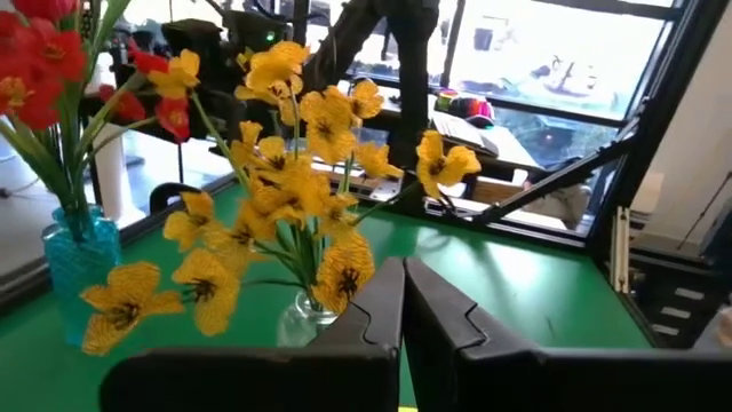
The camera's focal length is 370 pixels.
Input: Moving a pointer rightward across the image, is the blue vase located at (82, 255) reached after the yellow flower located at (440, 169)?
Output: no
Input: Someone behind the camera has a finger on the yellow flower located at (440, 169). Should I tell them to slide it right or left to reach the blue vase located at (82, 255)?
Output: left
